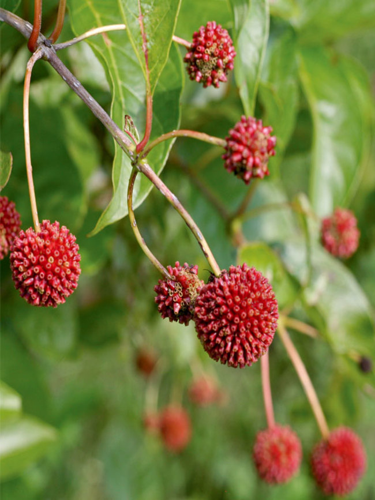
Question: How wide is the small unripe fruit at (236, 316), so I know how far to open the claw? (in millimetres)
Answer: 17 millimetres.

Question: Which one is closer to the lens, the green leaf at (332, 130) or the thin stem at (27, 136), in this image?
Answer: The thin stem.

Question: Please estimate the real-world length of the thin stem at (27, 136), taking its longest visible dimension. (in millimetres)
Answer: 35 millimetres.

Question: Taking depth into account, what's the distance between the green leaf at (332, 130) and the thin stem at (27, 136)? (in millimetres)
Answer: 153 millimetres.

